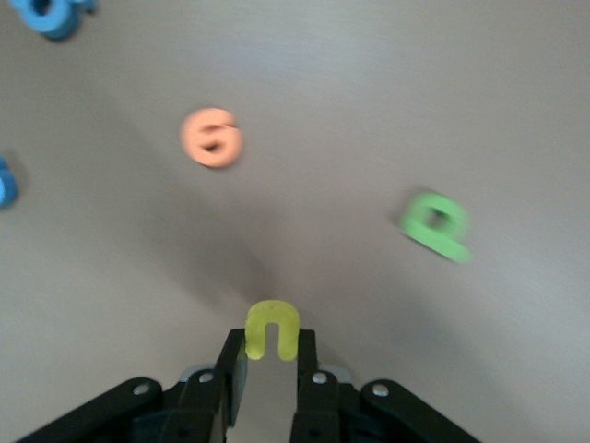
Question: Is the spot at (x=26, y=268) out past 13 cm from the camera? (Y/N)
Answer: Y

Question: Checking: how far is the spot at (x=131, y=251) from my camera right now?
Answer: 19.0 cm

Question: Estimate how far the spot at (x=21, y=155) lies from the spot at (x=68, y=32) in the physical scene.
Answer: 6.7 cm

Question: Tell me the distance from the camera to the spot at (x=323, y=130).
Answer: 16.9 cm

Question: Please give distance of the spot at (x=401, y=180) from the spot at (x=26, y=268).
Answer: 20.8 cm

